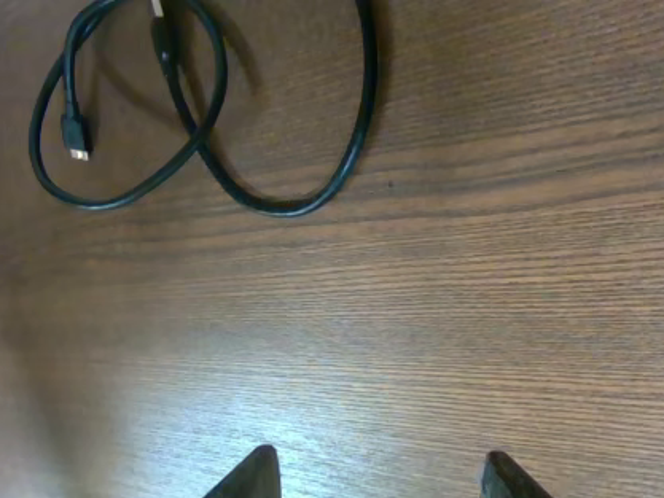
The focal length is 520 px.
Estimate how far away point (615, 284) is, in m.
0.18
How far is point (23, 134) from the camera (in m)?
0.36
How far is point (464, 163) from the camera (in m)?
0.20
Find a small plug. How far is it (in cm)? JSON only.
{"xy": [75, 128], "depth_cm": 31.1}
